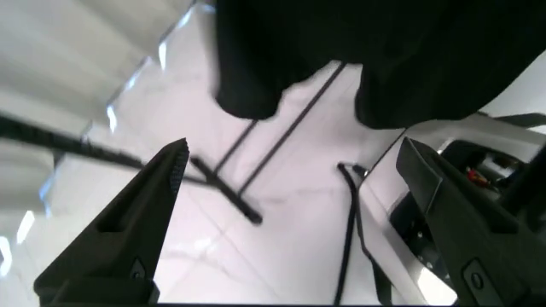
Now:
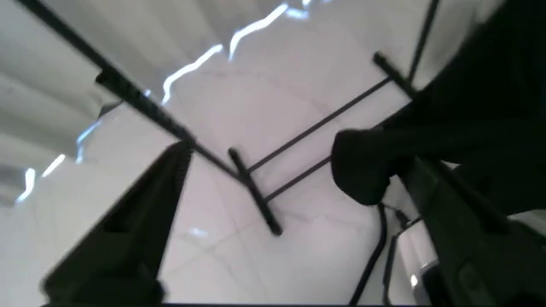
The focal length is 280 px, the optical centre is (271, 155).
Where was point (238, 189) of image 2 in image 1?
[211, 194]
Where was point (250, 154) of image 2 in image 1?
[212, 156]
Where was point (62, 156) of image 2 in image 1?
[30, 214]
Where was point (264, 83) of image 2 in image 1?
[204, 83]
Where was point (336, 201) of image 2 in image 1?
[303, 174]
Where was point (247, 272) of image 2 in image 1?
[242, 267]
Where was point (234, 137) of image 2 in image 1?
[193, 145]
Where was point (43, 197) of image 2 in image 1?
[25, 263]
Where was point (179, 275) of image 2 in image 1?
[180, 291]
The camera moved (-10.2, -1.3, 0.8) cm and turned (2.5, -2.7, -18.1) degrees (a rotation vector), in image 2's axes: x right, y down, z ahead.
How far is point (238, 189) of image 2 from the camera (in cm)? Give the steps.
In image 1: (211, 194)
Lens distortion: small
Corrected for the turn = (211, 194) rotated by (-2.5, 2.7, 18.1) degrees = (213, 187)
Shift in x = 213 − 238 = -25 px
Pixels from centre = 213 − 271 = -58 px
Depth = (focal length × move right − pixels from centre × move ahead) ÷ shift = (280 × (-10.2) − (-58) × 0.8) ÷ (-25) = (-2856 − (-46.4)) ÷ (-25) = -2809.6 ÷ (-25) = 112.4 cm
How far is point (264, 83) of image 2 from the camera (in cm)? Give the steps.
In image 1: (204, 83)
Lens distortion: small
Corrected for the turn = (204, 83) rotated by (-2.5, 2.7, 18.1) degrees = (241, 81)
Shift in x = 241 − 264 = -23 px
Pixels from centre = 241 − 271 = -30 px
Depth = (focal length × move right − pixels from centre × move ahead) ÷ shift = (280 × (-10.2) − (-30) × 0.8) ÷ (-23) = (-2856 − (-24)) ÷ (-23) = -2832 ÷ (-23) = 123.1 cm
